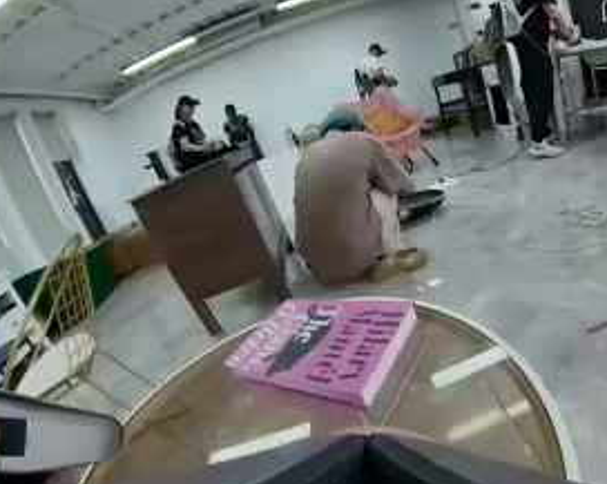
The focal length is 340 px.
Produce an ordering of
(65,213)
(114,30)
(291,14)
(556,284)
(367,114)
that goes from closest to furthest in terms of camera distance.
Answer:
1. (556,284)
2. (367,114)
3. (114,30)
4. (65,213)
5. (291,14)

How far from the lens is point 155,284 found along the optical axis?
3.024 metres

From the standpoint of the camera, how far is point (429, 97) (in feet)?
16.018

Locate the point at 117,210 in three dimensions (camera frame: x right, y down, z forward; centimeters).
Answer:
(-294.6, -53.1, 522.9)

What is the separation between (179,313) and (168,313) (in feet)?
0.497

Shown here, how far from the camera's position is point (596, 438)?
0.441 m

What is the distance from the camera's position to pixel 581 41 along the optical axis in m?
1.742

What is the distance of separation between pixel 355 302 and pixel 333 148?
3.274 feet

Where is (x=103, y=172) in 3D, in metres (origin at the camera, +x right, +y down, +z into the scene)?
(-3.132, -1.115, 5.121)

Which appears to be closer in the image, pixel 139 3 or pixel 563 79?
pixel 563 79

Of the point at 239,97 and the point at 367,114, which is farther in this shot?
the point at 239,97

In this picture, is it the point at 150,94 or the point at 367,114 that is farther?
the point at 150,94

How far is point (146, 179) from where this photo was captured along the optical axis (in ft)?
18.019

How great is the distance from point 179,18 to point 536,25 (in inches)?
161.07

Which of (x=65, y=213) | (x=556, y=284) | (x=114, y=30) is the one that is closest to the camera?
(x=556, y=284)

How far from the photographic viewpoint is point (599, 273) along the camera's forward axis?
0.833 metres

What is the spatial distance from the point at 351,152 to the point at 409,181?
290mm

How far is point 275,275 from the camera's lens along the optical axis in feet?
4.825

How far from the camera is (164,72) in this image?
16.875 ft

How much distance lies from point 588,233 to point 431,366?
1214 mm

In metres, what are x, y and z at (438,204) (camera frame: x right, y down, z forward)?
(0.760, -0.229, 1.832)

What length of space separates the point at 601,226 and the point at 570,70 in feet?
6.513

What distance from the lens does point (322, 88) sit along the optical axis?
5060mm
